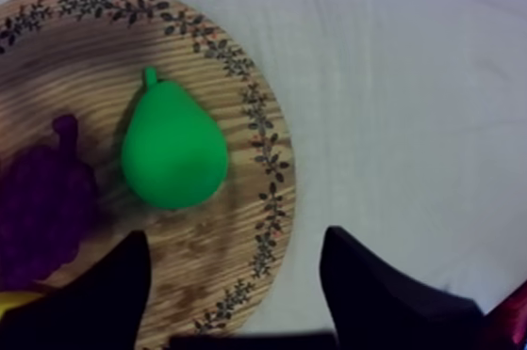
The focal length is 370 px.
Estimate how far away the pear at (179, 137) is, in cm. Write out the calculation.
True size ~ 7.4 cm
Edges: (159, 207), (192, 98)
Size in the image = sqrt((192 - 159)**2 + (207 - 98)**2) = 114 px
Distance from the camera = focal length * true size / size in the image = 370 * 7.4 / 114 = 24.0 cm
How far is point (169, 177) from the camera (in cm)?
22.3
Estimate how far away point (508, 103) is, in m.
0.424
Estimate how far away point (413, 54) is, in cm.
34.5
